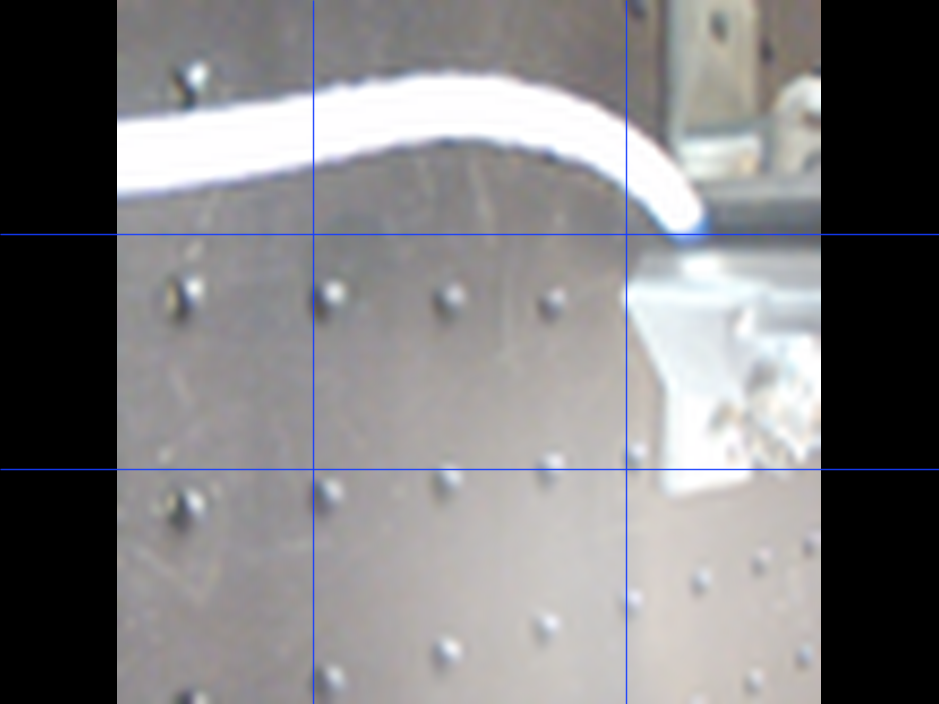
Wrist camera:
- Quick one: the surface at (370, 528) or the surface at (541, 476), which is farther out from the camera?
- The surface at (541, 476)
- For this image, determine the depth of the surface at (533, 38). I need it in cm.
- 17.3 cm
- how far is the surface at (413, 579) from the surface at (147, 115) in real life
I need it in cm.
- 7.6 cm
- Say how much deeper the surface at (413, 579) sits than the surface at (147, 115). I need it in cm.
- 3.2 cm
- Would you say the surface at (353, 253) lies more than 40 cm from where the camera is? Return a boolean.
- False
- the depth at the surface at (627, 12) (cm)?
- 18.8 cm
